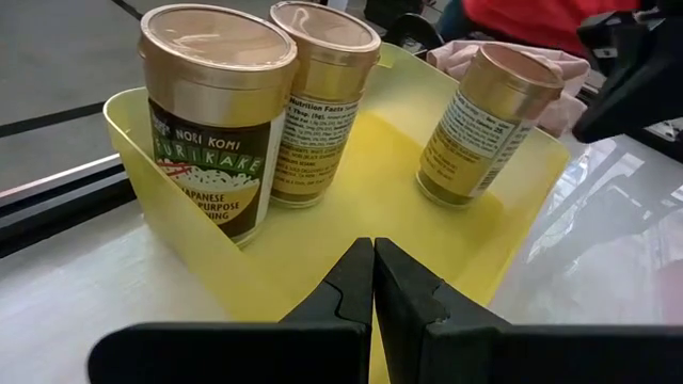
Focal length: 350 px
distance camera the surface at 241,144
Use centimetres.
13.9 centimetres
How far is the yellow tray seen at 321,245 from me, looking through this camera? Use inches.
8.5 inches
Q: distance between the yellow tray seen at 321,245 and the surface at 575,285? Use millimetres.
195 millimetres
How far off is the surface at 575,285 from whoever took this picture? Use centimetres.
25.7 centimetres
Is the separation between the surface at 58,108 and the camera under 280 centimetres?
yes
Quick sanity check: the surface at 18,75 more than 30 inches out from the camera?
yes
